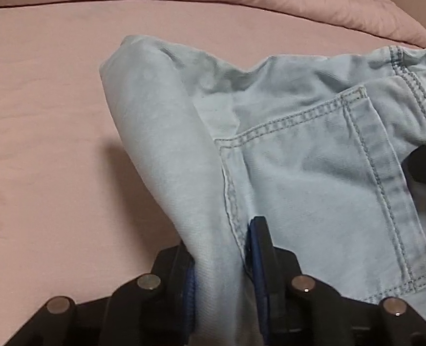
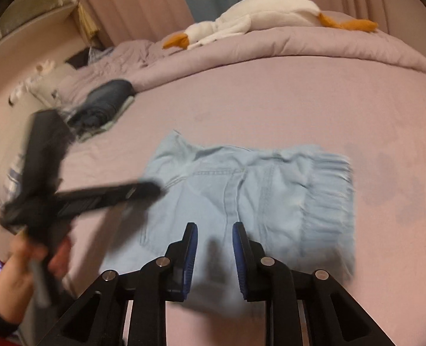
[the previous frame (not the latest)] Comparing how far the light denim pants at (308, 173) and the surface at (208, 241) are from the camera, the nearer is the surface at (208, 241).
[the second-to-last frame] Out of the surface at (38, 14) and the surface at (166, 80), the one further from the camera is the surface at (38, 14).
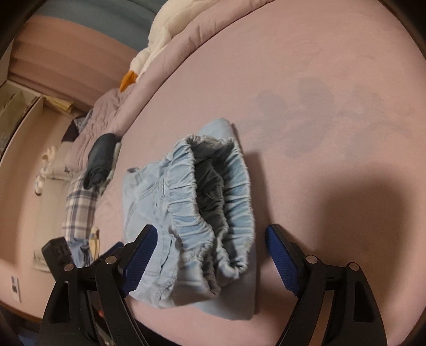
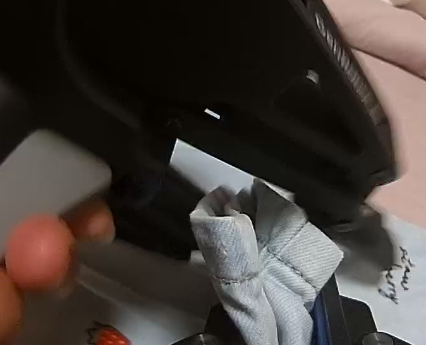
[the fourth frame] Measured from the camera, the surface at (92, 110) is 2.7 inches away.
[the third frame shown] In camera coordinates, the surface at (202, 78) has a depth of 12.1 inches.
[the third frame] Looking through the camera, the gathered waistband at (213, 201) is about 5.3 inches away.
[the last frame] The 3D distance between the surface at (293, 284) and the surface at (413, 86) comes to 20.6 inches.
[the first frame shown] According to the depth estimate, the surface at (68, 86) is 11.9 inches from the camera.
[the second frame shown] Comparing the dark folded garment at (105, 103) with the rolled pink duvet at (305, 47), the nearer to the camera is the rolled pink duvet.
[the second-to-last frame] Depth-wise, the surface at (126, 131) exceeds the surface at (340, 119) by 24.0 inches.
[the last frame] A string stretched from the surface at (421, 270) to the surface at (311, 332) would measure 4.7 inches.
